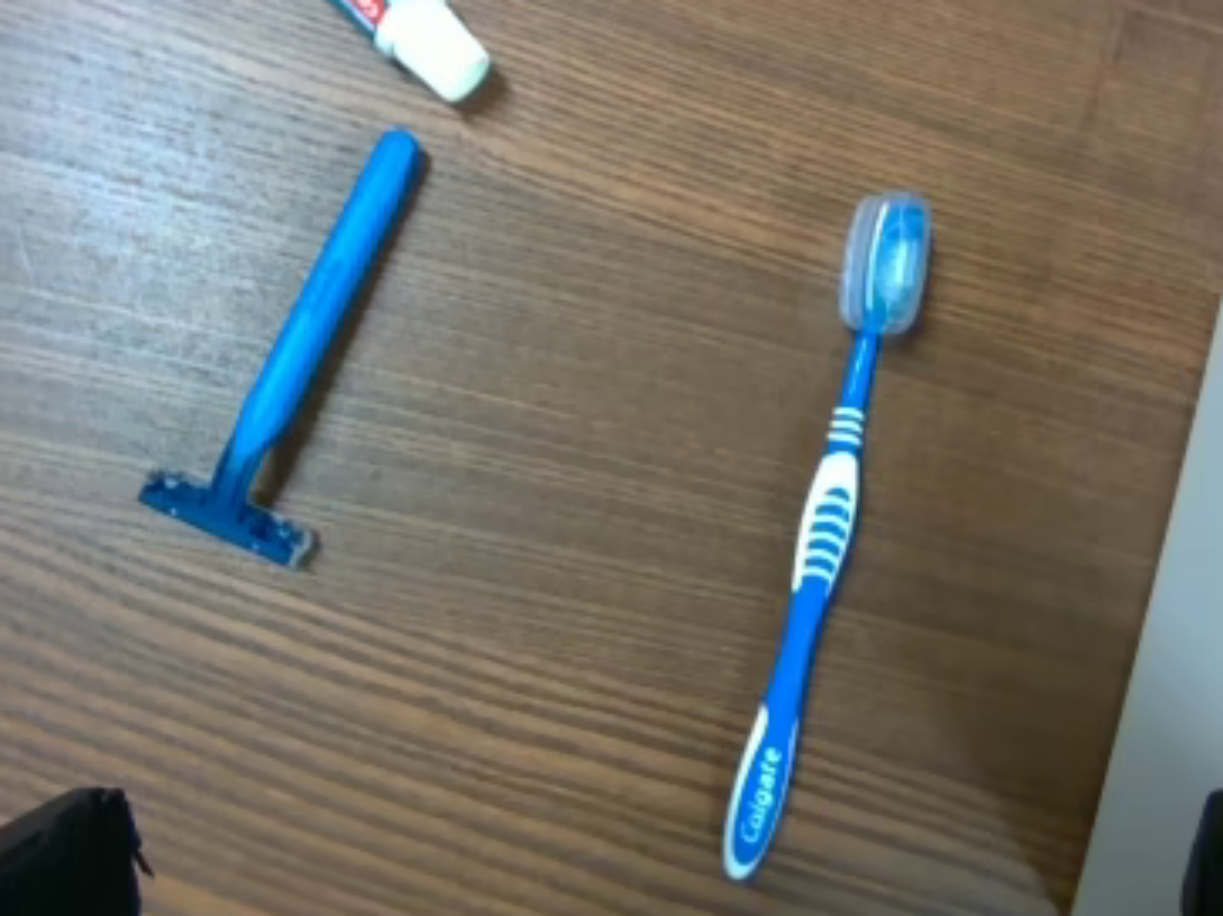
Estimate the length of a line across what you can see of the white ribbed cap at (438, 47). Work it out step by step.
Physical size ≈ 2.7 cm
Endpoints: (394, 3), (477, 86)
Size in the image = √((477 - 394)² + (86 - 3)²) = 117 px
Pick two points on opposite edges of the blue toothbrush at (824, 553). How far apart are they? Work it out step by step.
Physical size ≈ 17.8 cm
Endpoints: (759, 862), (900, 193)
Size in the image = √((900 - 759)² + (862 - 193)²) = 684 px
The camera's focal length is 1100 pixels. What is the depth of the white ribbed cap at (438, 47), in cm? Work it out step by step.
Depth = focal length · physical size / size in the image = 1100 · 2.7 / 117 = 25.4 cm
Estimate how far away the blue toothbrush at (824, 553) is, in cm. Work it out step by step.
Depth = focal length · physical size / size in the image = 1100 · 17.8 / 684 = 28.6 cm
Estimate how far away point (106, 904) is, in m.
0.090
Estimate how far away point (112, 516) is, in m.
0.280
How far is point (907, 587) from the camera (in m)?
0.300
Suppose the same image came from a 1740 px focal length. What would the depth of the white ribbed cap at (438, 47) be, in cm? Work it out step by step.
Depth = focal length · physical size / size in the image = 1740 · 2.7 / 117 = 40.2 cm
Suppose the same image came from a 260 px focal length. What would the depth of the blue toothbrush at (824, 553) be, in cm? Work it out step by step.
Depth = focal length · physical size / size in the image = 260 · 17.8 / 684 = 6.8 cm
